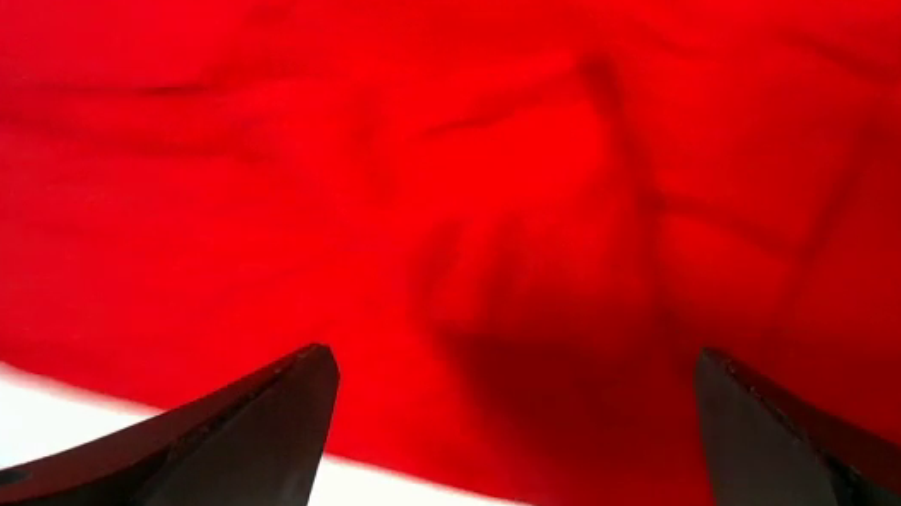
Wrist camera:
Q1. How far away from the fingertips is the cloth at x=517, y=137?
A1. 65 mm.

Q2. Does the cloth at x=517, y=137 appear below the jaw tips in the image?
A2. No.

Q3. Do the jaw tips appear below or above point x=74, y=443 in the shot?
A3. Above.

